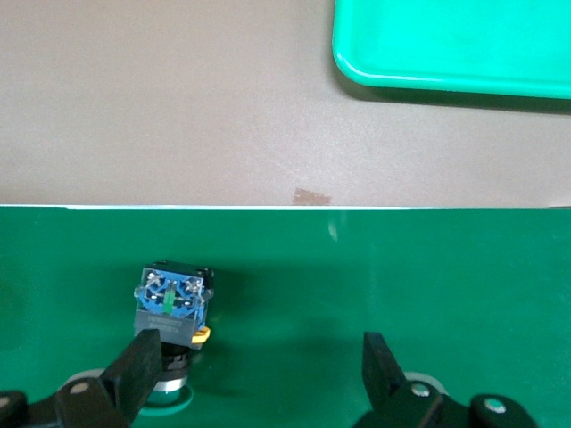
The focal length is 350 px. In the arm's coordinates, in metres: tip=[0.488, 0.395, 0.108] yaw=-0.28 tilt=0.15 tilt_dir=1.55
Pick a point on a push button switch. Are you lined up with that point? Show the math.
Push button switch: pixel (171, 304)
Where the gripper would land: (272, 316)
Offset right in the image ≈ -0.052 m
Offset up in the image ≈ 0.013 m
Image right, in the arm's axes = (cos(yaw), sin(yaw)) = (cos(-0.28), sin(-0.28)) = (0.961, -0.276)
Image up, in the arm's axes = (-sin(yaw), cos(yaw)) = (0.276, 0.961)
Move = offset right × image right + offset up × image up = -0.052 × (0.961, -0.276) + 0.013 × (0.276, 0.961) = (-0.046, 0.027) m
Goal = tip + move = (0.488, 0.395) + (-0.046, 0.027) = (0.442, 0.422) m
Length of the move = √((-0.046)² + 0.027²) = 0.053 m
Lined up (within 0.02 m)? 0.053 ≥ 0.02, so no
